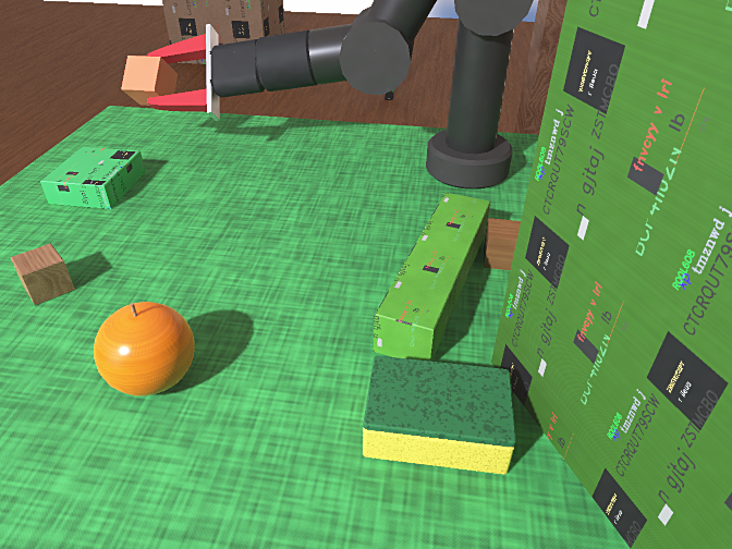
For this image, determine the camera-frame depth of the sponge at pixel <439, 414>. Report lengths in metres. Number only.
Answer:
0.345
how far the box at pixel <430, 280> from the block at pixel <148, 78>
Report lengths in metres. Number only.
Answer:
0.410
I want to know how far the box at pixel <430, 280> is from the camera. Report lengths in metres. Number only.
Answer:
0.442
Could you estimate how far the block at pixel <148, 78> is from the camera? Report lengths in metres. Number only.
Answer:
0.627
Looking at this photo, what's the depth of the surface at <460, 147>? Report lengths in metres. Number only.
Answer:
0.629
